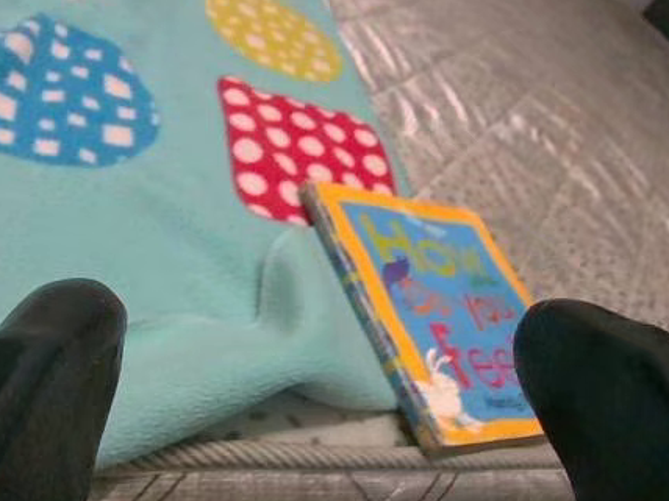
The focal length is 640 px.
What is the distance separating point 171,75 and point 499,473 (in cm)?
31.6

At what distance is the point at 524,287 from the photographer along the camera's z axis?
460 mm

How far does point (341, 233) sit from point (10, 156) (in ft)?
0.604

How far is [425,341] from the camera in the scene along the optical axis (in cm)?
35.0

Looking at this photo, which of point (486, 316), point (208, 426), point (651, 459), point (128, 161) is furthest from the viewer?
point (486, 316)

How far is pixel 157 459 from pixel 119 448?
0.075ft

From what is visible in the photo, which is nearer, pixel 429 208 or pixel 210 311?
pixel 210 311

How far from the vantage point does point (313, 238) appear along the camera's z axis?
0.371 m

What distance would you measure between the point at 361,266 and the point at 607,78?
2.914ft

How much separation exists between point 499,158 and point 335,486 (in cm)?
43.0

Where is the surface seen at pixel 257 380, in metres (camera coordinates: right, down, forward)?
(-0.031, 0.053, 0.253)

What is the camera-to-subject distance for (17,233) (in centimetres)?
26.6

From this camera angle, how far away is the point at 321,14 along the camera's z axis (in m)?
0.640

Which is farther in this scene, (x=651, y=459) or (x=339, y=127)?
(x=339, y=127)

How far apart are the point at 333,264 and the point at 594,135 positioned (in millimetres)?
587

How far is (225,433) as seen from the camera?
0.257 metres

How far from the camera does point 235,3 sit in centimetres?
55.3

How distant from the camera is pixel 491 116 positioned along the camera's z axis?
69.3cm

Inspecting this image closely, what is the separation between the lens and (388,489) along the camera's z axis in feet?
0.954

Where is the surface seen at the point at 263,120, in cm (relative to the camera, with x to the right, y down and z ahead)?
(-4.9, -8.9, 43.9)

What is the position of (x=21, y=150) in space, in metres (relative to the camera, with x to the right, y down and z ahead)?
(-0.154, -0.049, 0.303)

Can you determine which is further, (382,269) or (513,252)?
(513,252)

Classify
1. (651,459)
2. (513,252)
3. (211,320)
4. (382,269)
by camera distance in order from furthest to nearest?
(513,252), (382,269), (211,320), (651,459)
